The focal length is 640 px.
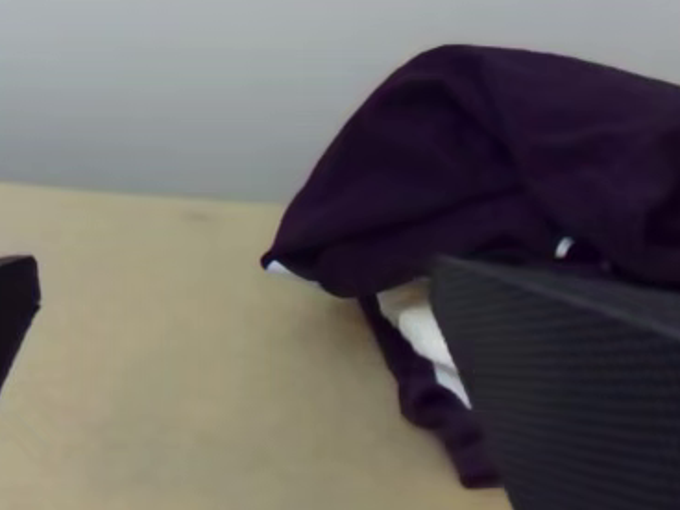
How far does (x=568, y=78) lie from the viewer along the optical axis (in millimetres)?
283

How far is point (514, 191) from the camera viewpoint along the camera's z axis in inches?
10.84

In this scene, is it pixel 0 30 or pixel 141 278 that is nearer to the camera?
pixel 141 278

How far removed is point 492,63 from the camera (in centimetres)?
29.0

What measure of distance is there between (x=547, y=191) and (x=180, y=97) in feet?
1.566

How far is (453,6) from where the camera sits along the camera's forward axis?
623 mm

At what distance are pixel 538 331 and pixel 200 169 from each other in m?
0.626

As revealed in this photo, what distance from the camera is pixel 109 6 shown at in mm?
587

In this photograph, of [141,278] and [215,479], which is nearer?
[215,479]

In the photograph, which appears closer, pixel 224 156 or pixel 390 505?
pixel 390 505

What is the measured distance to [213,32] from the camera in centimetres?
61.0

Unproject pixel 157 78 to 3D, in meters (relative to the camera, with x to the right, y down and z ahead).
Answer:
(-0.190, -0.182, 0.626)

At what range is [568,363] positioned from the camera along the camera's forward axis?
0.076m

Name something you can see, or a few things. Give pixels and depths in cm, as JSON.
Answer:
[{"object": "dark cloth", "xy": [533, 152], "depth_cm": 26.5}]

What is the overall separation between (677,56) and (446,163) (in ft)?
1.843

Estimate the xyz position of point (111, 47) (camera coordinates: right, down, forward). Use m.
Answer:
(-0.237, -0.213, 0.606)

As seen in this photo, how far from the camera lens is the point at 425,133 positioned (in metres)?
0.302

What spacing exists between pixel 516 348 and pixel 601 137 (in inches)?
7.74
